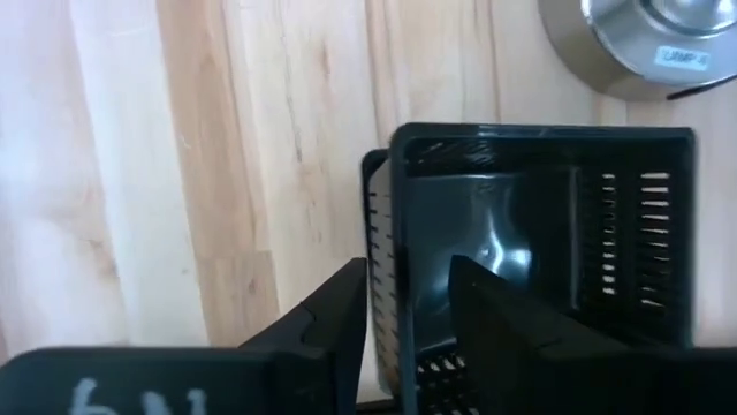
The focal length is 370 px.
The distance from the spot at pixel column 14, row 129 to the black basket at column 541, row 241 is 0.30 m.
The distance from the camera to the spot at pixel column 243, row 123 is 0.21 m.
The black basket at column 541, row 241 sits 0.23 m from the camera.
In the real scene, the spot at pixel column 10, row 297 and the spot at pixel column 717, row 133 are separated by 0.42 m, point to point.
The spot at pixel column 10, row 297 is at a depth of 0.21 m.
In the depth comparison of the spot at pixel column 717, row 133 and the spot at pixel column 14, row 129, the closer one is the spot at pixel column 14, row 129.
